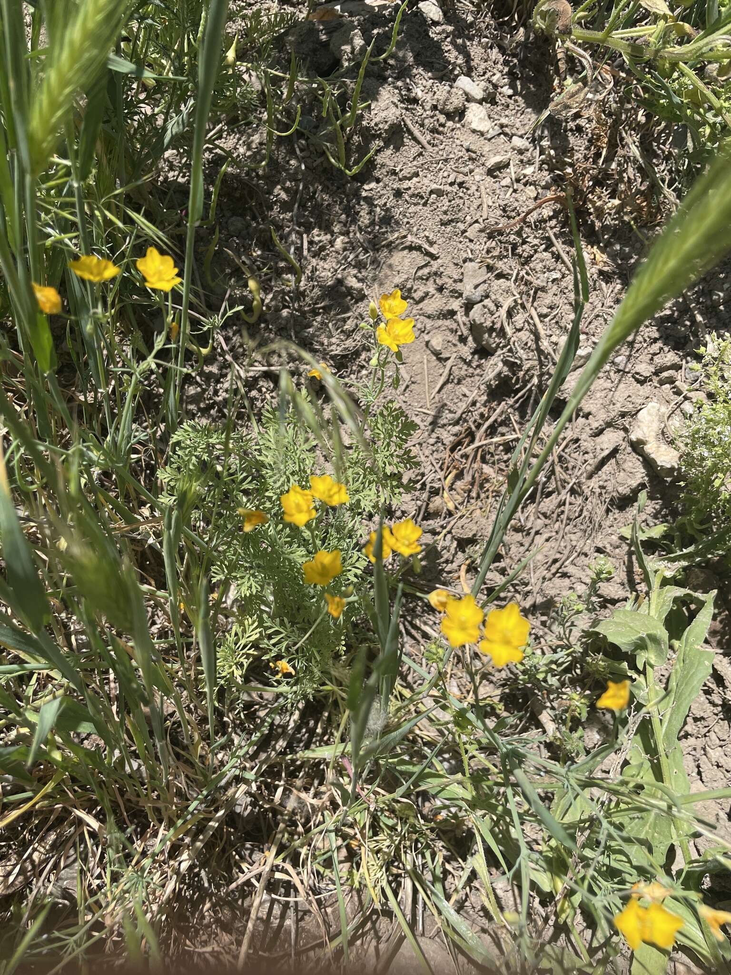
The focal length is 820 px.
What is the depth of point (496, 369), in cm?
46.3
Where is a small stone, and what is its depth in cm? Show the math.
Position in the image: (654, 441)
Edge pixels: (642, 408), (668, 478)
Size in pixels = sqrt((668 - 642)^2 + (478 - 408)^2) = 75 px
Physical size: about 4.1 cm
Distance = focal length * physical size / size in pixels = 820 * 4.1 / 75 = 44.8 cm
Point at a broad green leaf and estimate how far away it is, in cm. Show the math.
Position in the image: (637, 636)
Edge pixels: (604, 619), (667, 651)
Size in pixels = sqrt((667 - 604)^2 + (651 - 619)^2) = 71 px
Physical size: about 3.5 cm
Distance = focal length * physical size / size in pixels = 820 * 3.5 / 71 = 40.4 cm
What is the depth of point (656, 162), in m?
0.485
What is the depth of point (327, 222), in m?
0.468
